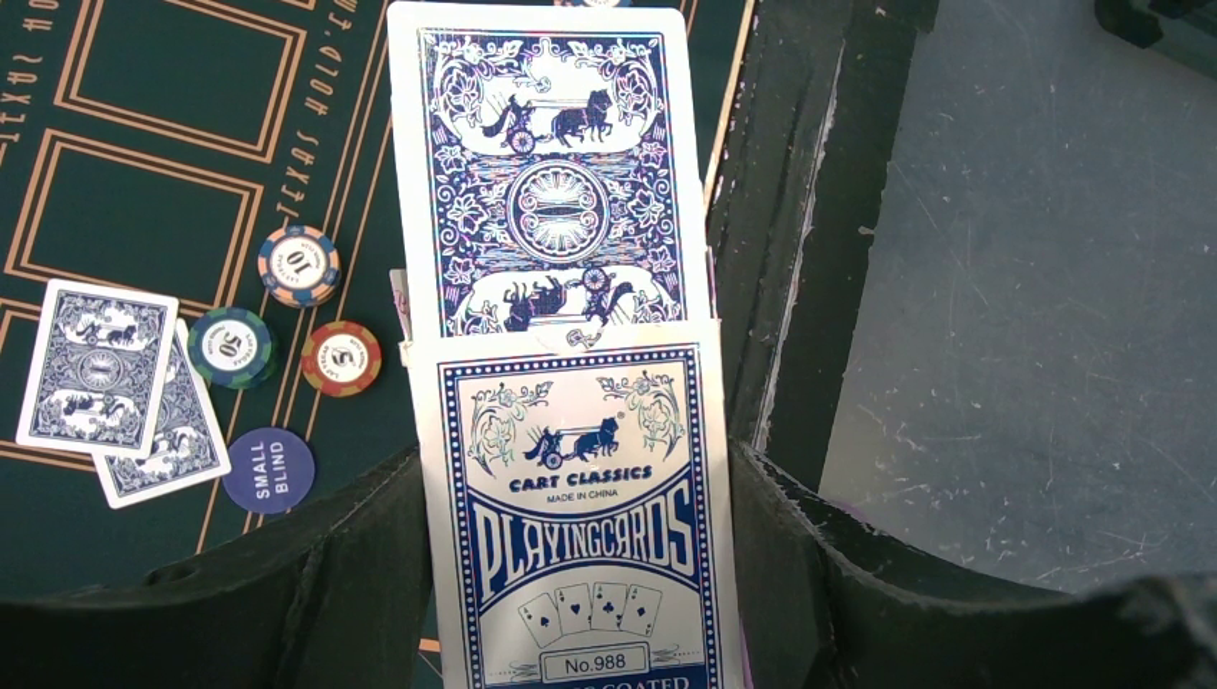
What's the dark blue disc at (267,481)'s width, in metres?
0.043 metres
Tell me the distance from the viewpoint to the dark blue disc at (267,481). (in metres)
0.334 metres
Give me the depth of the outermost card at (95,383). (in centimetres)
32.2 centimetres
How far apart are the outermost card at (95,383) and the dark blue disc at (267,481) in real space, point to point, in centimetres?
10.1 centimetres
